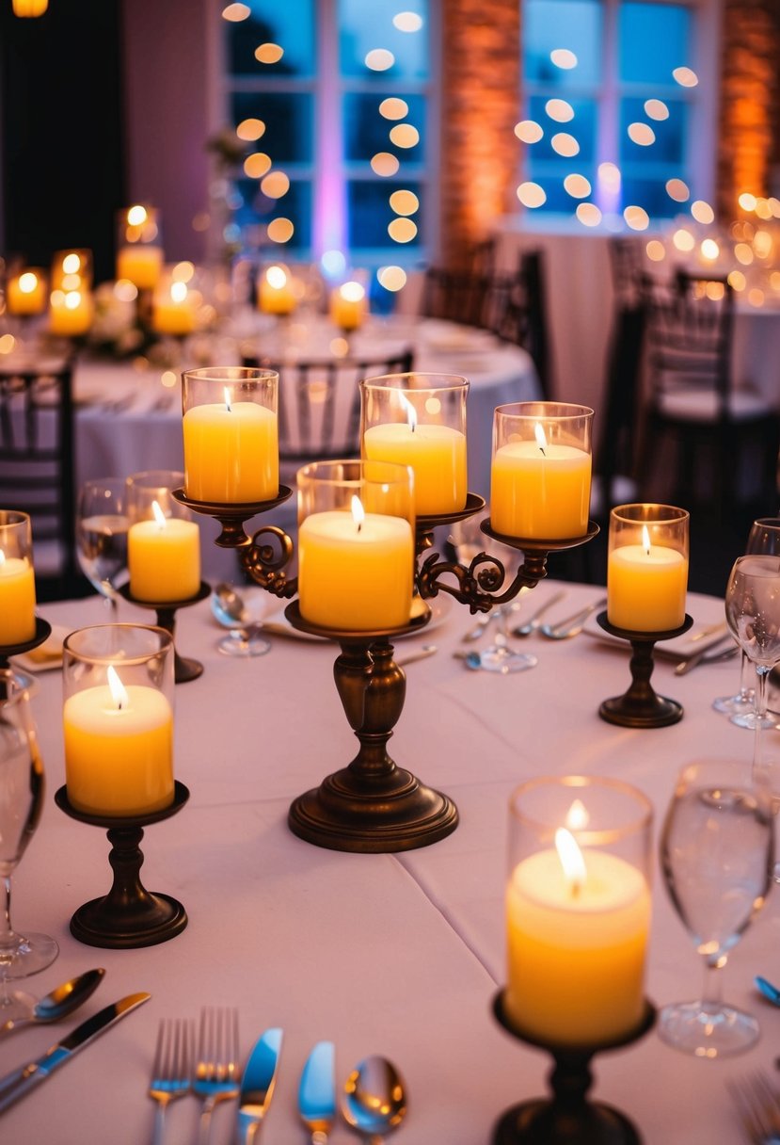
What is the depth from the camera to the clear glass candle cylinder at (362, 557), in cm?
108.1
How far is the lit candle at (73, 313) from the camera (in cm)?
377.9
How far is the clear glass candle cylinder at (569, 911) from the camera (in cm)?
74.0
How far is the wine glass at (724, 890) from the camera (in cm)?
87.7
